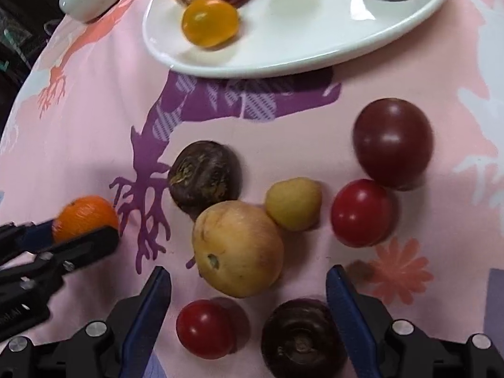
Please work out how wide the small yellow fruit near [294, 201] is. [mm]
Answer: 26
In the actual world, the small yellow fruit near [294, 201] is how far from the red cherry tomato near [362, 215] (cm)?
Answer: 3.2
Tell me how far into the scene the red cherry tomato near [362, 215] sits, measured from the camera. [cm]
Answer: 11.5
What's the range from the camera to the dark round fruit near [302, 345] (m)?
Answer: 0.112
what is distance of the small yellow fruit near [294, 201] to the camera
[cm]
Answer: 13.1
